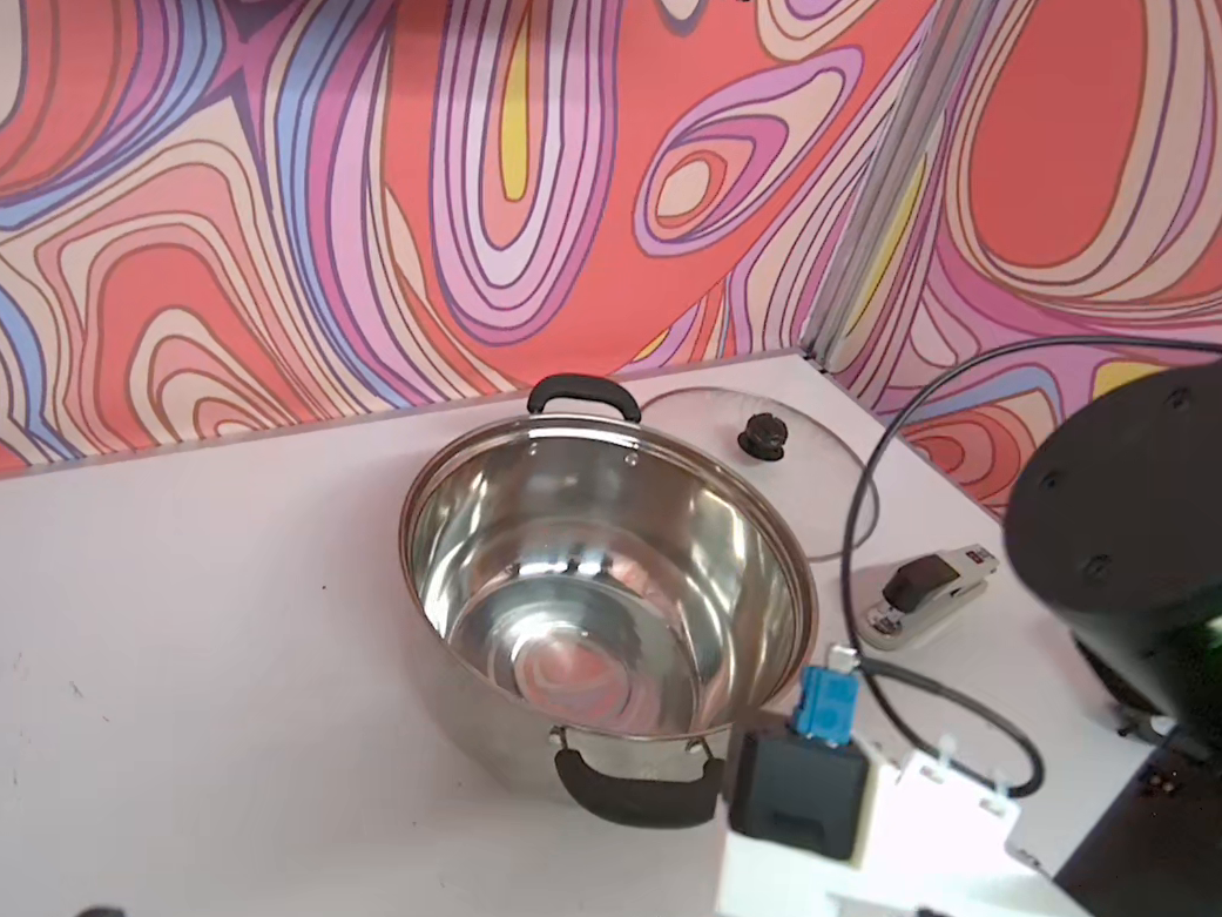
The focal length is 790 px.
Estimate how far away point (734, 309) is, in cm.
92.6
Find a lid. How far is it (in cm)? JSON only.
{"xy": [757, 435], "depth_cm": 77.3}
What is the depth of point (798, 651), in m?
0.461
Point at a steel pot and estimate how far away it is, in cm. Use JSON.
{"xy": [608, 577], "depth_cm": 61.0}
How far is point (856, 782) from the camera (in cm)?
18.8
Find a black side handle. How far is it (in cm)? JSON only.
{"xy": [561, 386], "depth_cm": 59.8}
